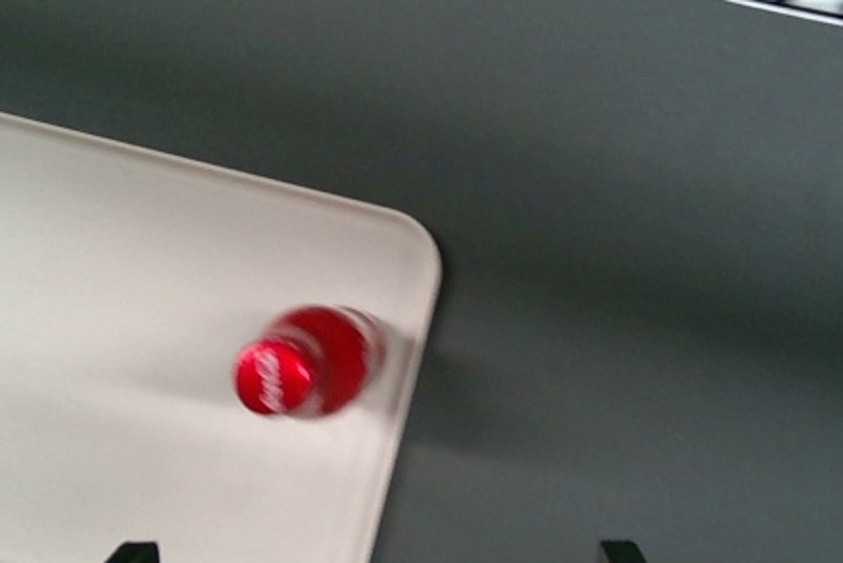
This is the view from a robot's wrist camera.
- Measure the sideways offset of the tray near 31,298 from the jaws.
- It's 8.8 inches left.
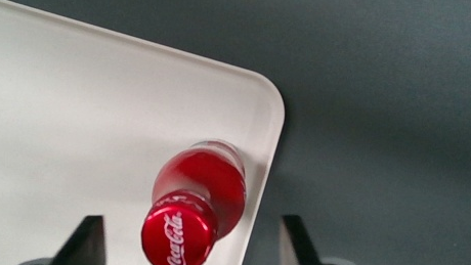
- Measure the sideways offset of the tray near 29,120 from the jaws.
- It's 5.8 inches left.
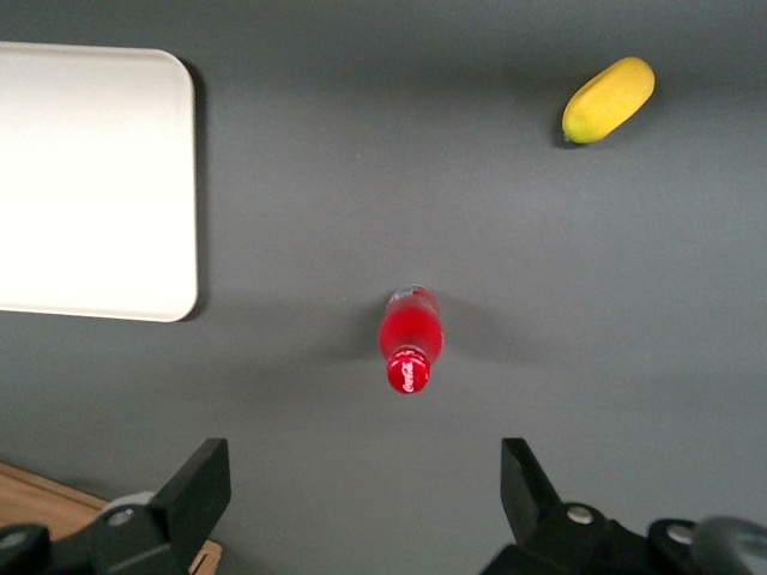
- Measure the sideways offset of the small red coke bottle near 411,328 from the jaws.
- It's 1.0 inches right.
